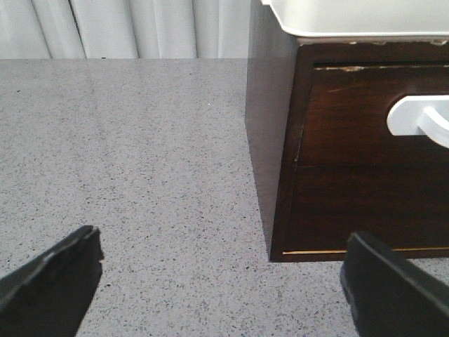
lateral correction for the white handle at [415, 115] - Right.
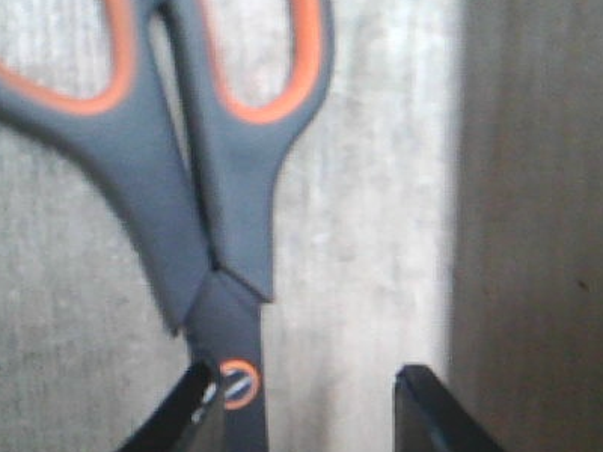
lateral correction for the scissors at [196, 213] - Left.
